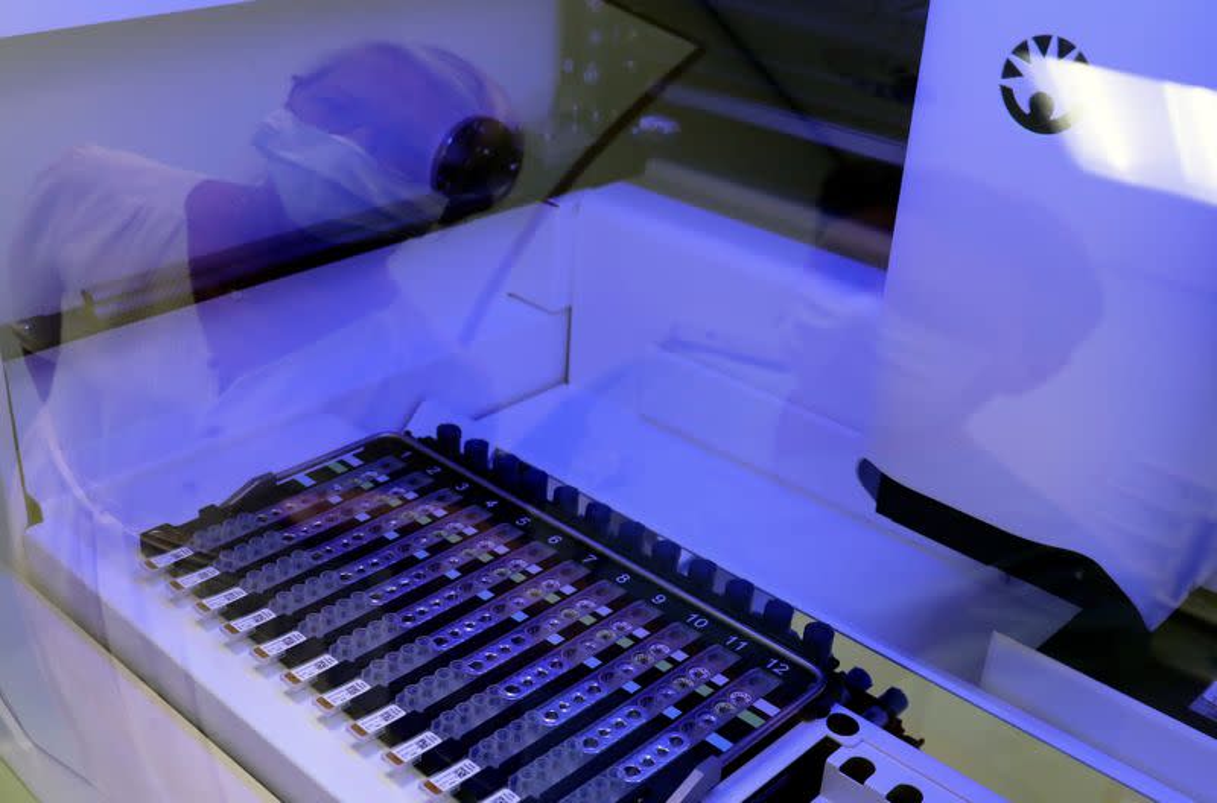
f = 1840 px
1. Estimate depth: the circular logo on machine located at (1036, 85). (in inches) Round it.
45
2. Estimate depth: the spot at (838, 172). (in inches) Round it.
58
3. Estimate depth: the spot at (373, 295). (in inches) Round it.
60
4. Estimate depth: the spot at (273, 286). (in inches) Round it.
57
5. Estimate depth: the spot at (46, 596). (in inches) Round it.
53
